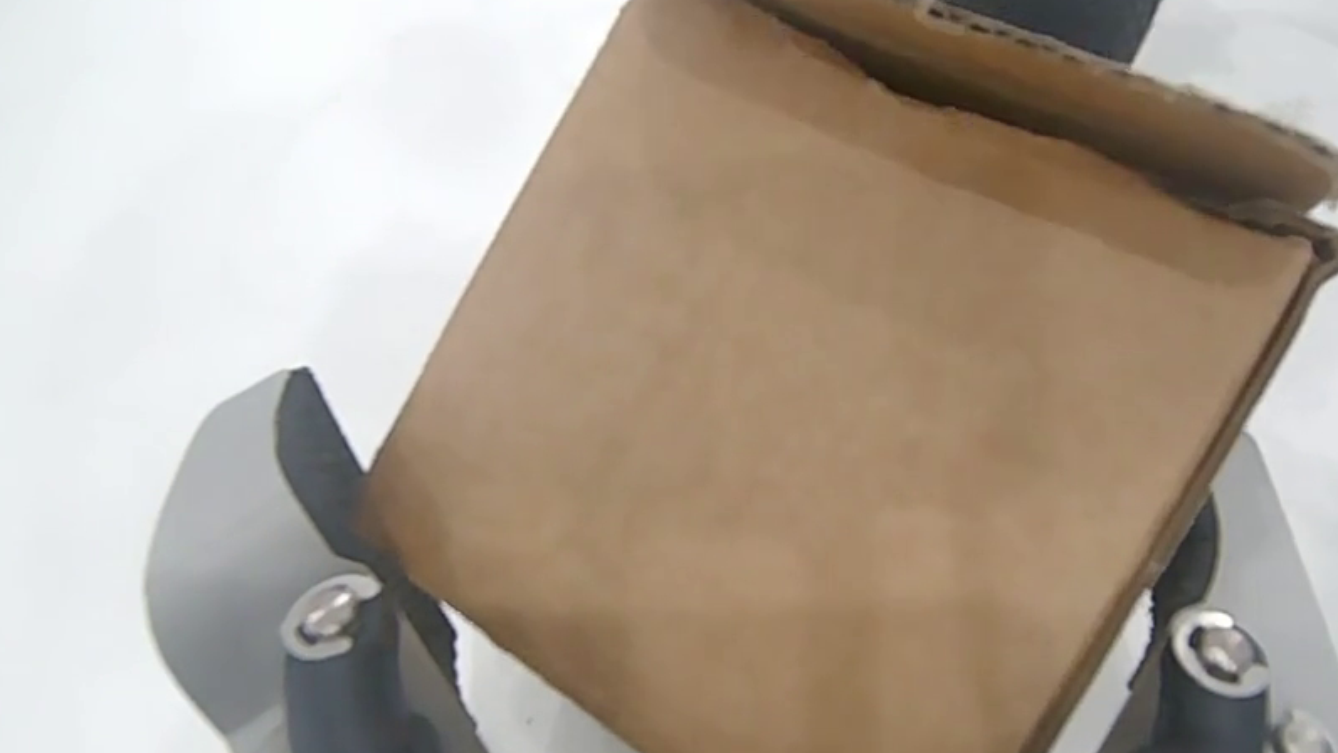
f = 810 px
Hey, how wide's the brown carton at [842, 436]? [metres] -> 0.084 m
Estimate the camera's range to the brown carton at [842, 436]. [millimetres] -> 89 mm
